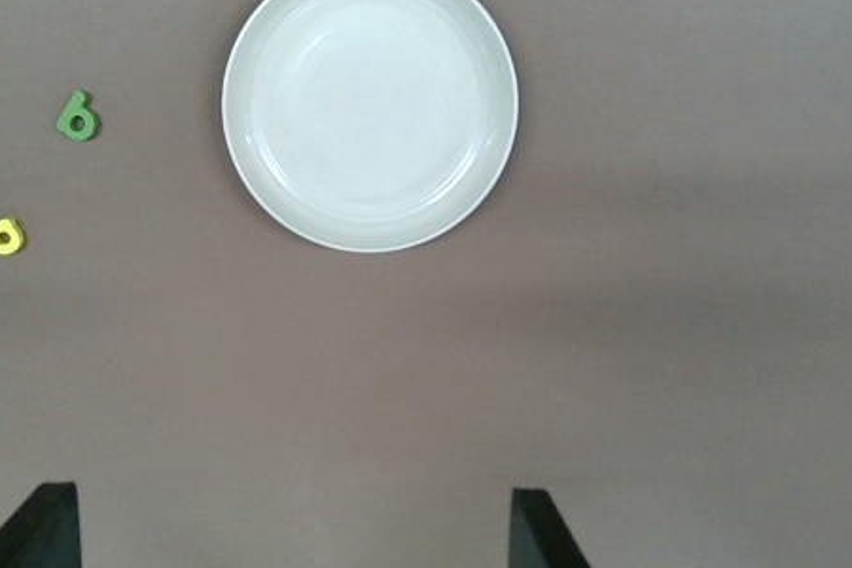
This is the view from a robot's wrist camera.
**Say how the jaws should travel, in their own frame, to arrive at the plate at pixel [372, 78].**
Right by 30 millimeters / up by 129 millimeters / forward by 358 millimeters

